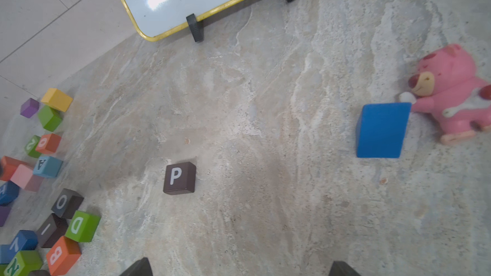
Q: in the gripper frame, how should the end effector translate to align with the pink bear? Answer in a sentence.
Go 150mm to the right and 68mm up.
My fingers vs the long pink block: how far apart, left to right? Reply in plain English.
347mm to the left to line up with the long pink block.
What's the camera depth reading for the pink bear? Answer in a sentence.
I'd estimate 129mm.
